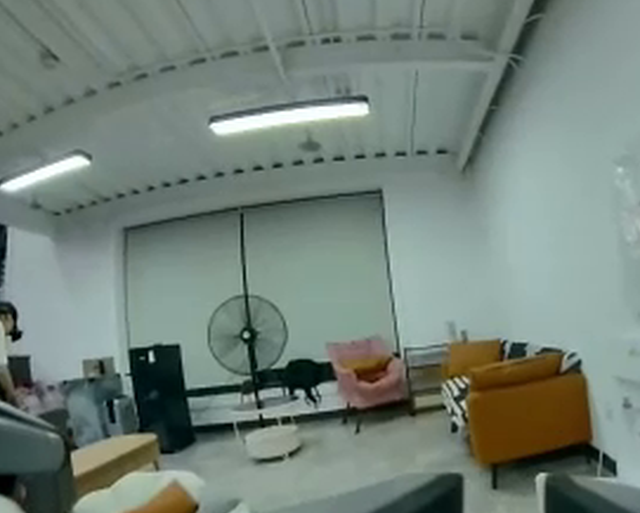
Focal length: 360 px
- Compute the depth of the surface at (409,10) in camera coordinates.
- about 2.18 metres
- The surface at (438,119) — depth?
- about 3.45 metres
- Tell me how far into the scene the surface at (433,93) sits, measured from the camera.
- about 3.03 metres
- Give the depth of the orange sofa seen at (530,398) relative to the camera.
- about 1.51 metres
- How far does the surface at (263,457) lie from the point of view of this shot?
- about 2.87 metres
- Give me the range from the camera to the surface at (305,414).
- about 4.01 metres
